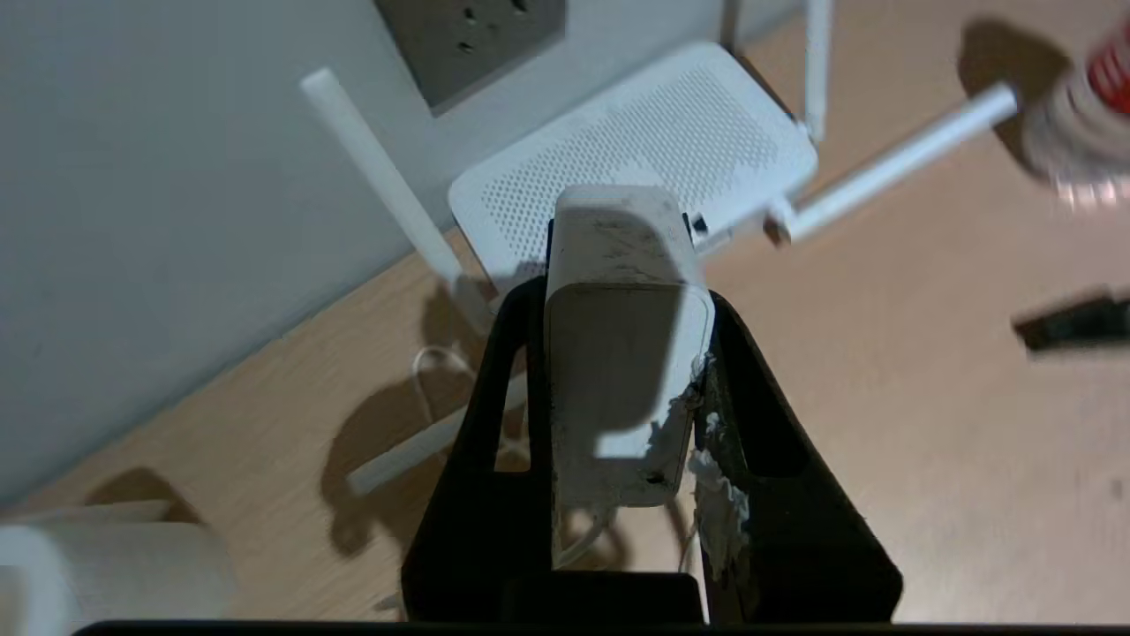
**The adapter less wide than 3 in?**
Yes.

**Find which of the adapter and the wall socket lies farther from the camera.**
wall socket

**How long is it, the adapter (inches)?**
2.8

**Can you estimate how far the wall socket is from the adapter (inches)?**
8.6

